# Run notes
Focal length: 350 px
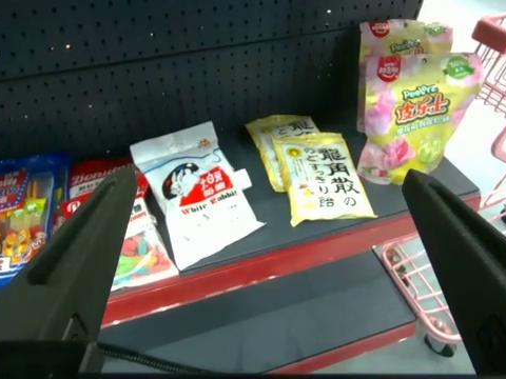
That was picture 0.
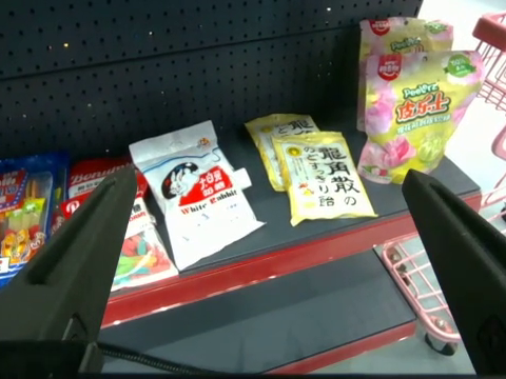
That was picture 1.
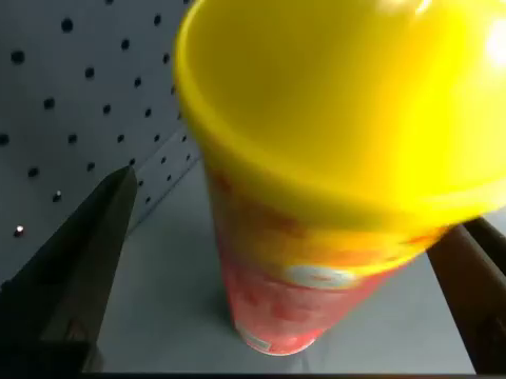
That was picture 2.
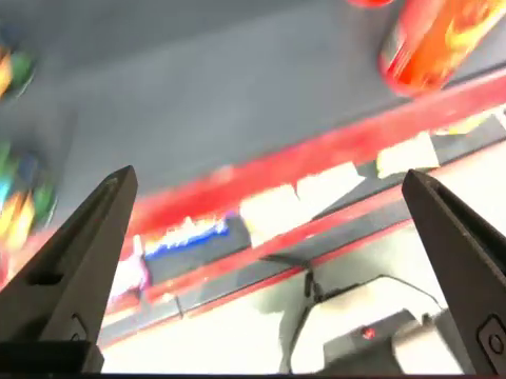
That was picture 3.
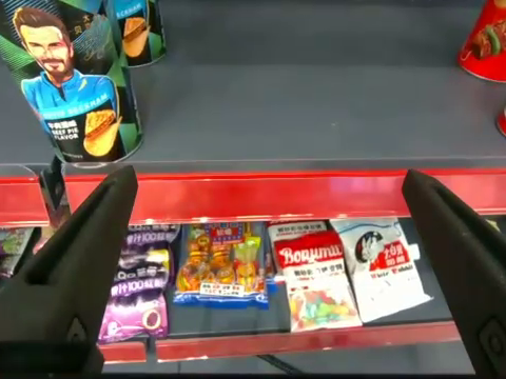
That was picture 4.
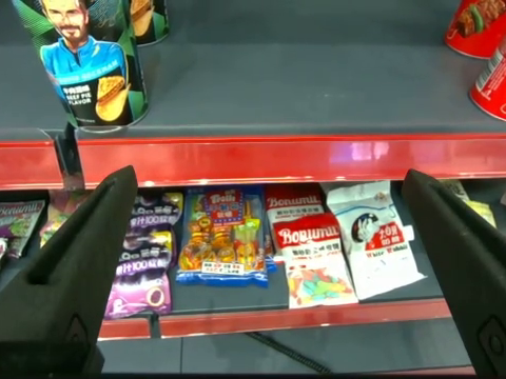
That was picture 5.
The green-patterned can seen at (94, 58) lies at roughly 22.5 centimetres from the camera.
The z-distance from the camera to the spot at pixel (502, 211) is 76.2 centimetres.
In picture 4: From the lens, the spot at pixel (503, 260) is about 8.7 centimetres away.
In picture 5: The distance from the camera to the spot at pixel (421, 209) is 11.1 centimetres.
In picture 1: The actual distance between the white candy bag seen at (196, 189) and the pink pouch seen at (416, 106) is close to 34.6 centimetres.
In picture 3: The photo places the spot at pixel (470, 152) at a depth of 76.8 centimetres.
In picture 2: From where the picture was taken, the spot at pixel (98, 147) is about 20.0 centimetres away.
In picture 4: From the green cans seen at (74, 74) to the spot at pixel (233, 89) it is 15.3 centimetres.
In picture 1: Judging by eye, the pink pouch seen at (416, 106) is 51.2 centimetres from the camera.
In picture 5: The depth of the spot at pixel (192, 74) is 32.7 centimetres.
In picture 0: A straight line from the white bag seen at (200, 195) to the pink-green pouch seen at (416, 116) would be 34.5 centimetres long.
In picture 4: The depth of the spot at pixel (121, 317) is 55.8 centimetres.
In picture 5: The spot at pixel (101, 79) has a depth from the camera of 23.7 centimetres.
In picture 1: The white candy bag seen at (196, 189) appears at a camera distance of 51.3 centimetres.
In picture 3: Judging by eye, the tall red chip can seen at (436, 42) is 26.1 centimetres from the camera.
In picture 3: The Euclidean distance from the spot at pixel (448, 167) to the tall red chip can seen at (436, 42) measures 58.4 centimetres.
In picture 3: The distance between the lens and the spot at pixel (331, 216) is 71.1 centimetres.
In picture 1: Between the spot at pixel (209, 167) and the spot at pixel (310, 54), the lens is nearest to the spot at pixel (209, 167).
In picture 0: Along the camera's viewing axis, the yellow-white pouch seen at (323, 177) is 56.0 centimetres out.
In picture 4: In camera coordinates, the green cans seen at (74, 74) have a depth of 19.5 centimetres.
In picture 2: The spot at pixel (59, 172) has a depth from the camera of 18.3 centimetres.
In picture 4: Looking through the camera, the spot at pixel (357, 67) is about 35.9 centimetres away.
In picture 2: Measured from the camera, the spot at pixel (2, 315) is 6.7 centimetres away.
